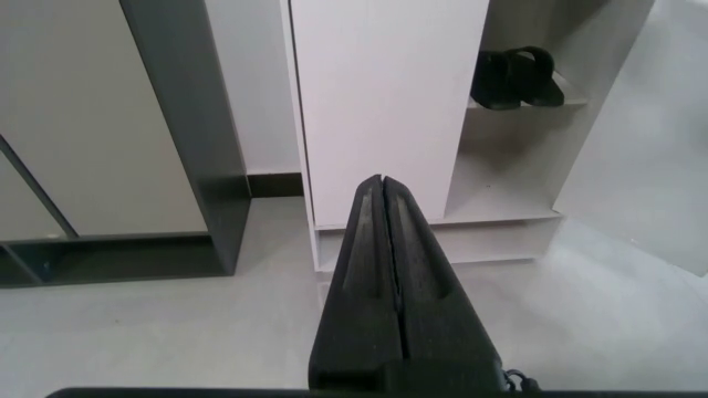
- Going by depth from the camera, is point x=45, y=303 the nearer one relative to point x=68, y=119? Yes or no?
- No.
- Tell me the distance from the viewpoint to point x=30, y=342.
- Roughly 533 millimetres.
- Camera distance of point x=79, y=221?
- Roughly 511 millimetres.
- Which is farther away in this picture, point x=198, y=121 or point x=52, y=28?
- Point x=198, y=121.
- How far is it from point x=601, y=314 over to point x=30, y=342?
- Roughly 888 millimetres.
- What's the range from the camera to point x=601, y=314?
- Roughly 566 millimetres.
